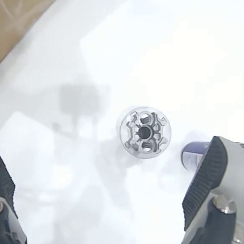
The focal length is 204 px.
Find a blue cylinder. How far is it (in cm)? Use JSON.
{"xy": [192, 156], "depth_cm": 26.2}
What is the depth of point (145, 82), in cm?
29.0
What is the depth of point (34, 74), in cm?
28.1
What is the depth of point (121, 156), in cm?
28.8
